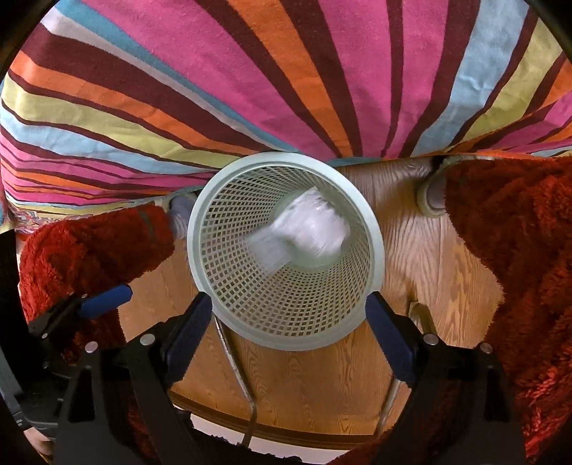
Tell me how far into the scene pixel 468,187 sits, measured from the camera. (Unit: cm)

Pixel 468,187 has a depth from the camera of 16.5 cm.

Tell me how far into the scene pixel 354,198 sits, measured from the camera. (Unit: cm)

Pixel 354,198 has a depth from the camera of 20.0 cm.

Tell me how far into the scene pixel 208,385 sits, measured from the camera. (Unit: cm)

Pixel 208,385 has a depth from the camera of 68.4 cm.

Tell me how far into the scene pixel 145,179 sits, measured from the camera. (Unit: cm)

Pixel 145,179 has a depth from the camera of 21.0 cm.

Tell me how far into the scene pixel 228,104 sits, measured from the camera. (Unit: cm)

Pixel 228,104 has a depth from the camera of 10.5 cm.

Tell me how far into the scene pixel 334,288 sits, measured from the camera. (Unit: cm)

Pixel 334,288 has a depth from the camera of 33.0 cm.

